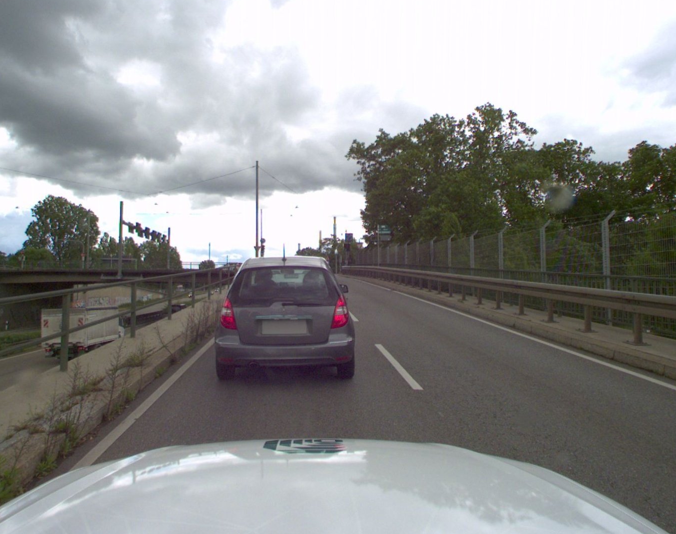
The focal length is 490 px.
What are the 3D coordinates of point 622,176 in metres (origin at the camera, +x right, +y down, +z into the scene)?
(38.10, -12.09, 68.83)

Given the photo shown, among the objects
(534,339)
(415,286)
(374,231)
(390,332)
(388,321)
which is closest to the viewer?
(534,339)

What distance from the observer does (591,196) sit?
55.6 meters

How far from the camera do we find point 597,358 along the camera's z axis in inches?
301

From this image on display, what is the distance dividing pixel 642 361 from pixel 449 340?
3030 mm

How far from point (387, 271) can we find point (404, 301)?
10.8m

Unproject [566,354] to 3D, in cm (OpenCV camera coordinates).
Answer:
(352, 135, 795)

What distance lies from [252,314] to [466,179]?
2903cm

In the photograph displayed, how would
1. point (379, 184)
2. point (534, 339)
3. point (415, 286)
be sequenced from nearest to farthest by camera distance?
point (534, 339)
point (415, 286)
point (379, 184)

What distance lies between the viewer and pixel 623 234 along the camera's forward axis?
9731mm

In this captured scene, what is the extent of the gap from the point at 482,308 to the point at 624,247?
416cm

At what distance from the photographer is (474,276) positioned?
17.0 meters

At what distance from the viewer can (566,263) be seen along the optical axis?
11.8 m

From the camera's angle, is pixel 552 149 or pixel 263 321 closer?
pixel 263 321

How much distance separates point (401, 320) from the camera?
1181 centimetres

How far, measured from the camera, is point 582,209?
56.8 m

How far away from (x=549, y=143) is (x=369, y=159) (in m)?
27.5

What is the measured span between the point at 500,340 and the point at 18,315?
64.8 metres

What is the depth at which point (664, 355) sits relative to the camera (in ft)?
23.2

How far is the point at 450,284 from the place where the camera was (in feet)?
56.8

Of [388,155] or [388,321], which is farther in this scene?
[388,155]

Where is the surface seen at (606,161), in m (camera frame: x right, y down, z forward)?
(30.49, -12.01, 58.25)

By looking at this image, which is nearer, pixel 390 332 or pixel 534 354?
pixel 534 354
